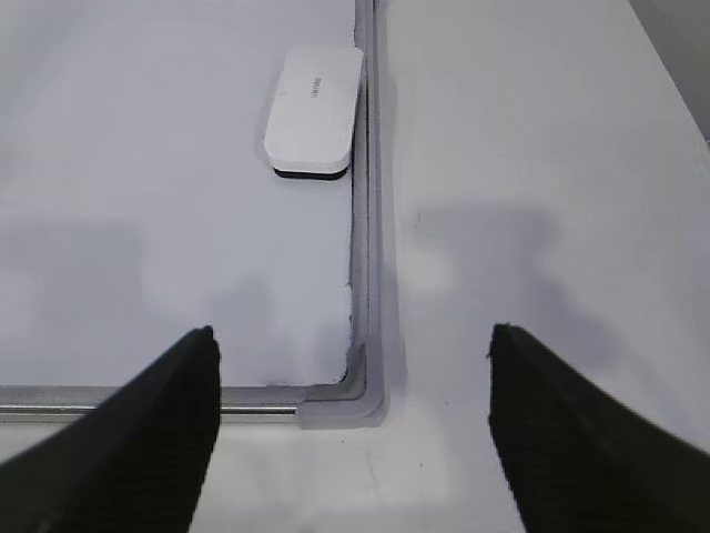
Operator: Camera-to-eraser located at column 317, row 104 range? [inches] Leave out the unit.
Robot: 15.9
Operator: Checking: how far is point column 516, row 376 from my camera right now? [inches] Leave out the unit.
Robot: 4.0
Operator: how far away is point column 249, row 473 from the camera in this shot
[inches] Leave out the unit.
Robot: 10.9
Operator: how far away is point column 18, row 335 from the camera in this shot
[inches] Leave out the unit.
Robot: 12.4
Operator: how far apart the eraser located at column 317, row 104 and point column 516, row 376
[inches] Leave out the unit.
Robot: 13.1
